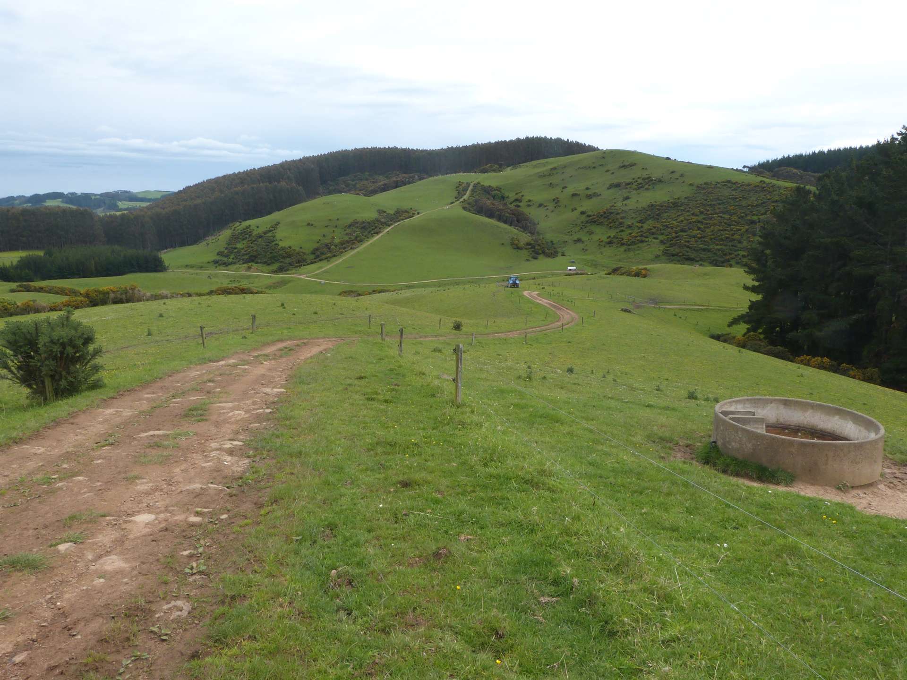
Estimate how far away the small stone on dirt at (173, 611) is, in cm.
575.8
